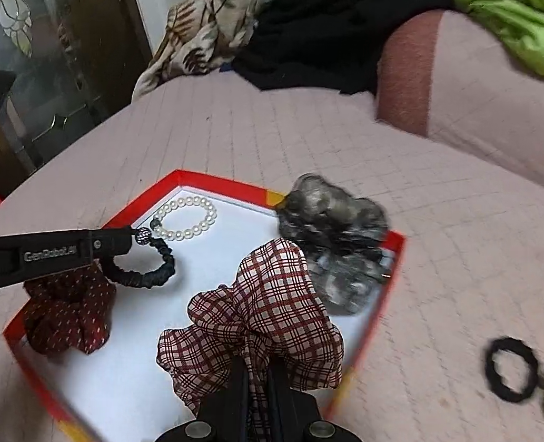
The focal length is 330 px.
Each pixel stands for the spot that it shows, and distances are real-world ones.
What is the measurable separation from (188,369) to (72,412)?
15.0cm

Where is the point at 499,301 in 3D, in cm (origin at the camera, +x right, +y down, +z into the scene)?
(20.1, 5.9, 22.6)

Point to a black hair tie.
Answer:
[511,369]

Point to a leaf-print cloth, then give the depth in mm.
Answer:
[216, 8], 594 mm

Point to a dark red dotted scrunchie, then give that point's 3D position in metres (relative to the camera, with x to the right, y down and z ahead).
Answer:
(68,311), at (-0.161, 0.065, 0.212)

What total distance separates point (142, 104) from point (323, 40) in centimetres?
41.0

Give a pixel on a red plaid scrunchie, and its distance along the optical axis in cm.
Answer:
[263,313], 11.5 cm

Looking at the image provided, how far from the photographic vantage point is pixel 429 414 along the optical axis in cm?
16.9

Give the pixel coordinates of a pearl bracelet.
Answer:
[187,218]

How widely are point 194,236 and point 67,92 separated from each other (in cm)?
89.5

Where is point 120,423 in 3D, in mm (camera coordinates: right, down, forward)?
(-104, 135, 172)

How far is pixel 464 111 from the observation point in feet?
1.355

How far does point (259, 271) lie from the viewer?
12.2cm

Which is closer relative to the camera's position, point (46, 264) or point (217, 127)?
point (46, 264)

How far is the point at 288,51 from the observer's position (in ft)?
1.884

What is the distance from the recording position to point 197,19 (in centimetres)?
63.7

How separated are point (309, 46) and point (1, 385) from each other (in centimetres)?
67.8

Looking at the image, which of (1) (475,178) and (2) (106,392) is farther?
(1) (475,178)

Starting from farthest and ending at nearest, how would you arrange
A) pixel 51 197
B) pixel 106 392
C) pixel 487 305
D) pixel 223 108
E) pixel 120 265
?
1. pixel 223 108
2. pixel 51 197
3. pixel 120 265
4. pixel 487 305
5. pixel 106 392

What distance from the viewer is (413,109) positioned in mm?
465

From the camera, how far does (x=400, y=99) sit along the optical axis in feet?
1.565

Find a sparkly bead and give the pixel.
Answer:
[142, 236]

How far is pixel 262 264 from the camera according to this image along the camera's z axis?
0.404ft
